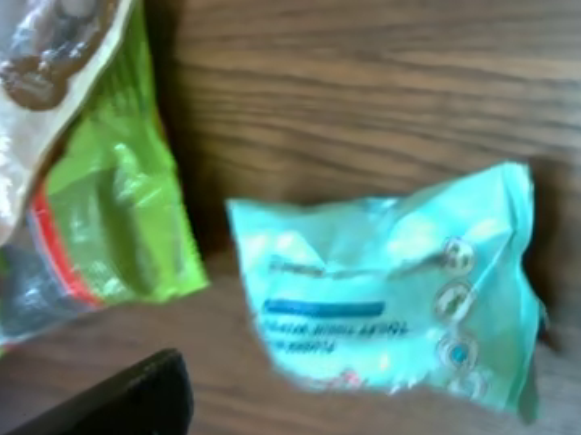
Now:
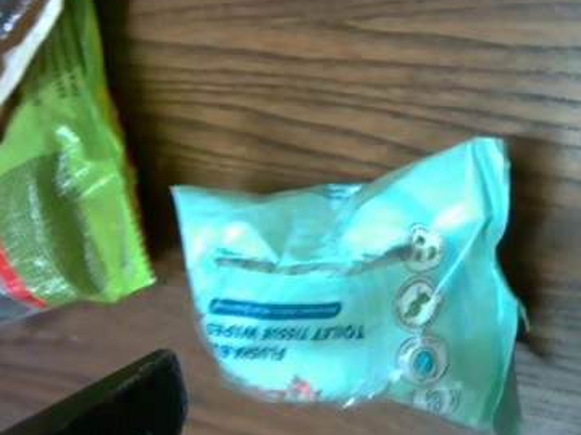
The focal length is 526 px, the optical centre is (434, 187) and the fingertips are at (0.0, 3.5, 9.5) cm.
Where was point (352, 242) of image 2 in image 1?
[392, 251]
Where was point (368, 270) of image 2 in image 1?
[408, 275]
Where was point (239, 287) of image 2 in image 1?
[290, 290]
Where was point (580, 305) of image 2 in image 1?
out of view
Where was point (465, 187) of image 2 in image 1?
[494, 205]
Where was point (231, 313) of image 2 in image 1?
[283, 312]
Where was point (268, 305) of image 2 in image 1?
[317, 305]
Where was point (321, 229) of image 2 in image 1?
[363, 239]
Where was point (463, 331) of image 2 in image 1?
[492, 327]
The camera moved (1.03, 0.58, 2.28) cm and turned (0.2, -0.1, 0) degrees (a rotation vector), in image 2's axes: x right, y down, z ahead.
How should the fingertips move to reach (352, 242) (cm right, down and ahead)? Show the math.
Same point in image 1: (392, 251)
Lens distortion: small
Corrected for the turn = (392, 251) rotated by (-0.2, 0.1, 0) degrees = (393, 253)
Shift in x = 393 - 352 = 41 px
Pixels from centre = 393 - 434 = -41 px
Depth = (focal length * move right - pixels from centre * move ahead) / shift = (526 * 1.03 - (-41) * 2.28) / 41 = (541.78 - (-93.48)) / 41 = 635.26 / 41 = 15.5 cm
Right of the camera = (x - centre x) * depth / focal length = (352 - 434) * 15.5 / 526 = -2.4 cm
Down from the camera = (y - centre y) * depth / focal length = (242 - 187) * 15.5 / 526 = 1.6 cm
From the fingertips = (right, down, depth) - fingertips = (-2.4, 1.6, 15.5) - (0.0, 3.5, 9.5) = (-2.4, -1.9, 6.0) cm
Between the fingers? no
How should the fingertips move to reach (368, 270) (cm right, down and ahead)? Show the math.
Same point in image 1: (408, 275)
Lens distortion: small
Corrected for the turn = (408, 275) rotated by (-0.2, 0.1, 0) degrees = (409, 277)
Shift in x = 409 - 368 = 41 px
Pixels from centre = 409 - 434 = -25 px
Depth = (focal length * move right - pixels from centre * move ahead) / shift = (526 * 1.03 - (-25) * 2.28) / 41 = (541.78 - (-57)) / 41 = 598.78 / 41 = 14.6 cm
Right of the camera = (x - centre x) * depth / focal length = (368 - 434) * 14.6 / 526 = -1.8 cm
Down from the camera = (y - centre y) * depth / focal length = (270 - 187) * 14.6 / 526 = 2.3 cm
From the fingertips = (right, down, depth) - fingertips = (-1.8, 2.3, 14.6) - (0.0, 3.5, 9.5) = (-1.8, -1.2, 5.1) cm
Between the fingers? no
